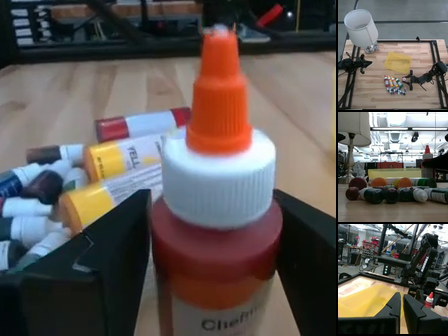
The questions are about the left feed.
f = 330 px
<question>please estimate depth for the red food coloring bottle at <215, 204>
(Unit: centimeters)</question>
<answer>7.3</answer>
